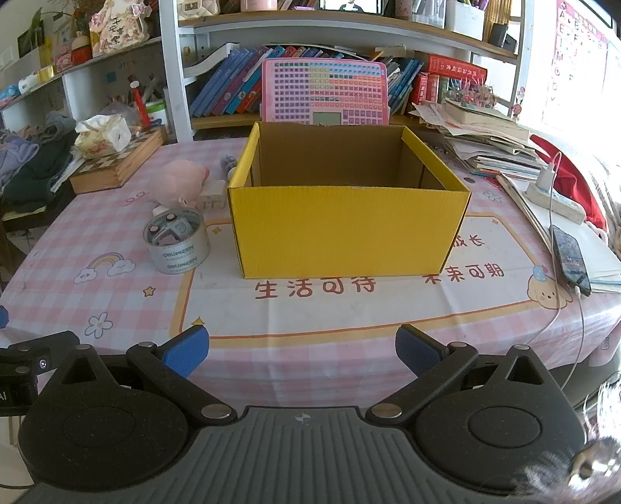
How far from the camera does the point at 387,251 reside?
0.306 metres

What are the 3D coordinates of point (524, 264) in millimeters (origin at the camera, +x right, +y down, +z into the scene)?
(340, 9, 345)

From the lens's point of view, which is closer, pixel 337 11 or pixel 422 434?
pixel 422 434

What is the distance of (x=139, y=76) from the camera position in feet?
2.508

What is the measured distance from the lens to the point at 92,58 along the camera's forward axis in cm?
52.2

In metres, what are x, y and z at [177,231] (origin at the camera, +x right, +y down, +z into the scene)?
(-0.153, -0.034, 0.340)

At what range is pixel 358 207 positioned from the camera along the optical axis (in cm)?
26.6

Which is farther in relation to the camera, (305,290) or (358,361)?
(305,290)

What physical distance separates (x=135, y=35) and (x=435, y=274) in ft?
2.692

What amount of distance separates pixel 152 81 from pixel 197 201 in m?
0.556

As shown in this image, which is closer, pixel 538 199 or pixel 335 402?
pixel 335 402

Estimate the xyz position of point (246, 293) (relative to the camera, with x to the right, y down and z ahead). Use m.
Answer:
(-0.059, 0.039, 0.312)

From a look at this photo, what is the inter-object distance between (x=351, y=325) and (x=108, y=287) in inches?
11.85

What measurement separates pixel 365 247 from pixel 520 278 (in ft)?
0.812

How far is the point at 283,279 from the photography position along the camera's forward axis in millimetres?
328

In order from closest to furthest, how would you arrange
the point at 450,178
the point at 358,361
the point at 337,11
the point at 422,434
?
the point at 422,434
the point at 358,361
the point at 450,178
the point at 337,11

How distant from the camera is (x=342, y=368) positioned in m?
0.257

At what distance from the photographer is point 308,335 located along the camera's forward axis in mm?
274

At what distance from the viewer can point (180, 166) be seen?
15.03 inches

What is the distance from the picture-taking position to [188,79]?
0.615m

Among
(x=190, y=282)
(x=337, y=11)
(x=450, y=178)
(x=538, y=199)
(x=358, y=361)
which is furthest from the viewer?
(x=337, y=11)

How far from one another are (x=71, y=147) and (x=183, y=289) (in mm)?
624

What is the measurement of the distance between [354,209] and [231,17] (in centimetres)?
59.4
